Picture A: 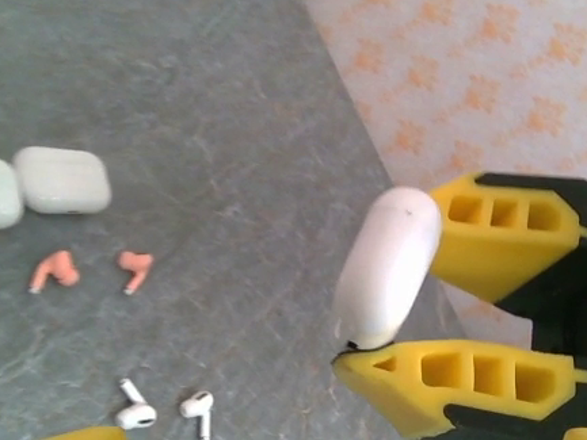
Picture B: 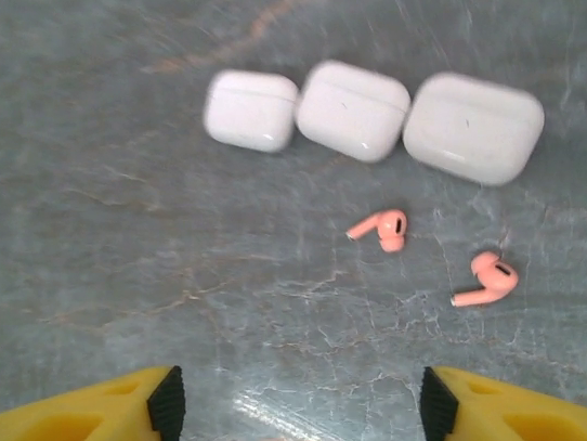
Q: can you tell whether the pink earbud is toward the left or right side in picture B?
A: right
